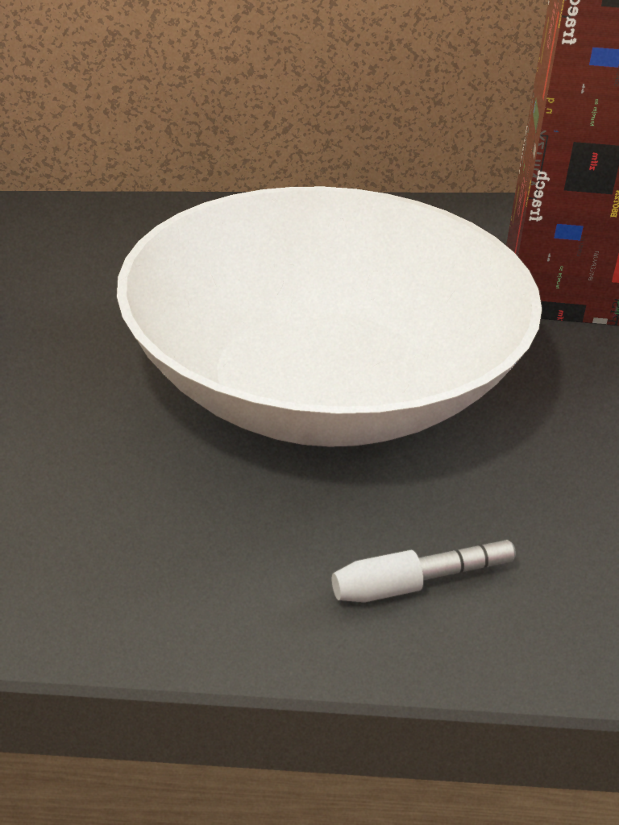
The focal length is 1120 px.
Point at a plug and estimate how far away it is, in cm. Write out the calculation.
Location: (412, 570)
Edges: (332, 587), (514, 549)
Span in pixels = √((514 - 332)² + (587 - 549)²) = 186 px
True span ≈ 5.4 cm
Distance from the camera = focal length × true span / span in pixels = 1120 × 5.4 / 186 = 32.5 cm
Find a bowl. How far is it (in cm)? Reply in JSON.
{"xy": [328, 312], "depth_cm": 41.8}
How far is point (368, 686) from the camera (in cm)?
28.8
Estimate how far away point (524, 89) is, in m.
0.481
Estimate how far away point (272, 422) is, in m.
0.323
